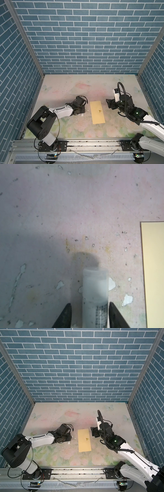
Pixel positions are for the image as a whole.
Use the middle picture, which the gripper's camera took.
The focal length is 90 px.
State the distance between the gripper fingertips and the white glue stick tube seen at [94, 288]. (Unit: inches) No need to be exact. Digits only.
1
